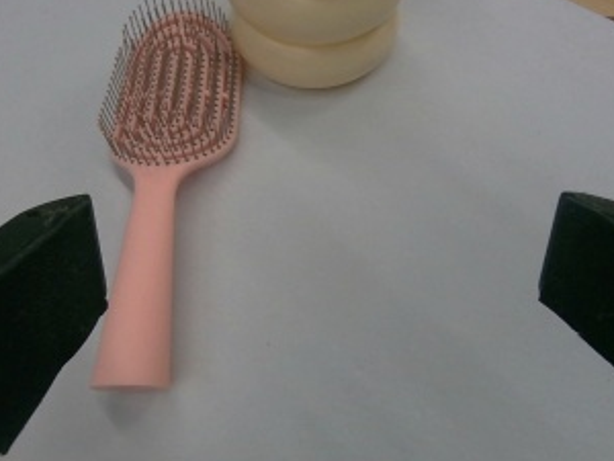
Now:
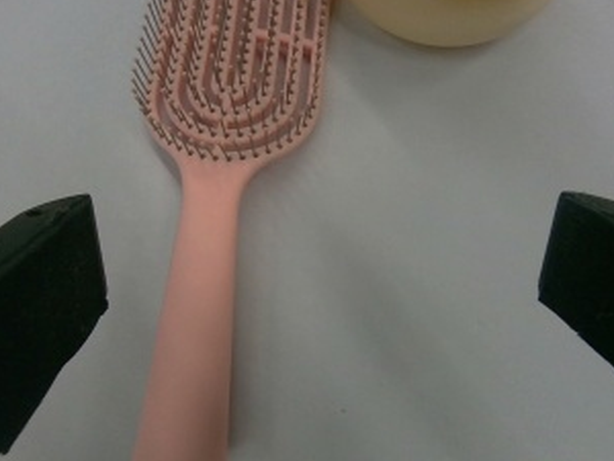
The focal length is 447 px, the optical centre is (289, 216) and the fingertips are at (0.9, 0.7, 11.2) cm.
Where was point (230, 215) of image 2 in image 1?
[168, 199]
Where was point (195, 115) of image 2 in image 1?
[144, 142]
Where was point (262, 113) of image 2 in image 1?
[193, 137]
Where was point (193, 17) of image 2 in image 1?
[144, 87]
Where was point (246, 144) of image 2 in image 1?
[180, 155]
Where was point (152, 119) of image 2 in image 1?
[113, 148]
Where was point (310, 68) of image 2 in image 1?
[227, 110]
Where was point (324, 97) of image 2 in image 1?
[240, 127]
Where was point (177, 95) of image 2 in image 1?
[131, 132]
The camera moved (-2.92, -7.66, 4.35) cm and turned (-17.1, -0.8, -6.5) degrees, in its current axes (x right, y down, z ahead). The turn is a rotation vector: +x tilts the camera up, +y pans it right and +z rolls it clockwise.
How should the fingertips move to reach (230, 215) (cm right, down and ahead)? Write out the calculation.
Match in image 1: (168, 199)
Lens distortion: small
Without the rotation = (168, 199) rotated by (17.1, 0.8, 6.5) degrees = (178, 46)
Parallax in y = 46 - 215 = -169 px
Pixels from centre = 46 - 216 = -170 px
Depth = (focal length × move down - pixels from centre × move ahead) / parallax = (447 × (-7.66) - (-170) × 4.35) / (-169) = (-3424.02 - (-739.5)) / (-169) = -2684.52 / (-169) = 15.9 cm
Right of the camera = (x - centre x) × depth / focal length = (230 - 289) × 15.9 / 447 = -2.1 cm
Down from the camera = (y - centre y) × depth / focal length = (215 - 216) × 15.9 / 447 = 0.0 cm
Offset = (right, down, depth) - fingertips = (-2.1, 0.0, 15.9) - (0.9, 0.7, 11.2) = (-3.0, -0.7, 4.7) cm
If I closed now, would that point be between the fingertips? no
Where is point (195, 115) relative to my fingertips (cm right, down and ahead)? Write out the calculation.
Match in image 1: (144, 142)
Lens distortion: small
Without the rotation = (144, 142) rotated by (17.1, 0.8, 6.5) degrees = (154, -24)
Parallax in y = -24 - 115 = -139 px
Pixels from centre = -24 - 216 = -240 px
Depth = (focal length × move down - pixels from centre × move ahead) / parallax = (447 × (-7.66) - (-240) × 4.35) / (-139) = (-3424.02 - (-1044)) / (-139) = -2380.02 / (-139) = 17.1 cm
Right of the camera = (x - centre x) × depth / focal length = (195 - 289) × 17.1 / 447 = -3.6 cm
Down from the camera = (y - centre y) × depth / focal length = (115 - 216) × 17.1 / 447 = -3.9 cm
Offset = (right, down, depth) - fingertips = (-3.6, -3.9, 17.1) - (0.9, 0.7, 11.2) = (-4.5, -4.6, 5.9) cm
If I closed now, would that point be between the fingertips? no
